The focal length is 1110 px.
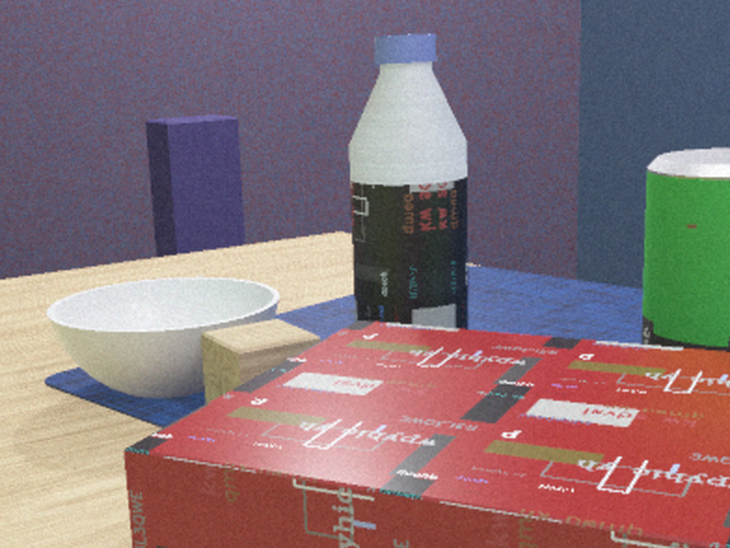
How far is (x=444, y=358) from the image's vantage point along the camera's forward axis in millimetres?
395

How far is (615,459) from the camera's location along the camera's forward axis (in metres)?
0.298

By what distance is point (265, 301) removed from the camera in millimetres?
597

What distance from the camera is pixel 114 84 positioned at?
2.686 meters

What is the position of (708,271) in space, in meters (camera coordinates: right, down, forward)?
(0.127, -0.001, 0.419)

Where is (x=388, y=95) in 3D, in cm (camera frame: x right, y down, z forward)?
(1.1, -8.6, 54.4)

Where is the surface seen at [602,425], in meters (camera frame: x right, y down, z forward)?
(0.069, 0.044, 0.323)

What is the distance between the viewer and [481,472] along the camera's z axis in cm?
29.1

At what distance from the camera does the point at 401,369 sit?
0.383 m

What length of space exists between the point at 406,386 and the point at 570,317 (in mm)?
343

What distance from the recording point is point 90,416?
0.537m

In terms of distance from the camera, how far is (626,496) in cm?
27.4

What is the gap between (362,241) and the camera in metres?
0.558
